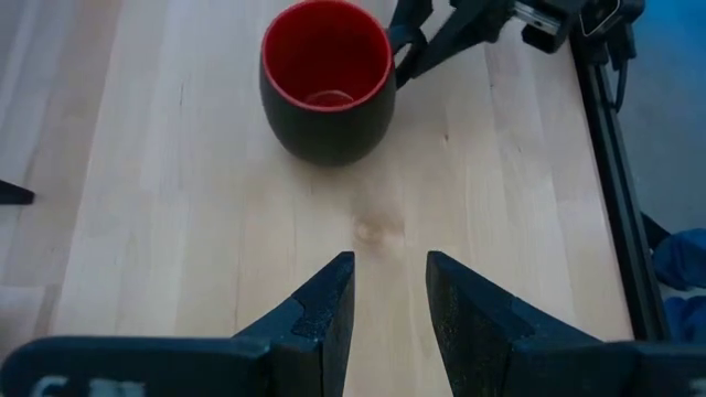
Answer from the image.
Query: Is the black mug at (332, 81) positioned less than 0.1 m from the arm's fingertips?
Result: no
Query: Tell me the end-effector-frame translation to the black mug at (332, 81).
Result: left: 0.031 m, then up: 0.049 m, then forward: 0.223 m
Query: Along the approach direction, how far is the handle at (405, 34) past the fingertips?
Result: 0.209 m
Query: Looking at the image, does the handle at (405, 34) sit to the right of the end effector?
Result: yes
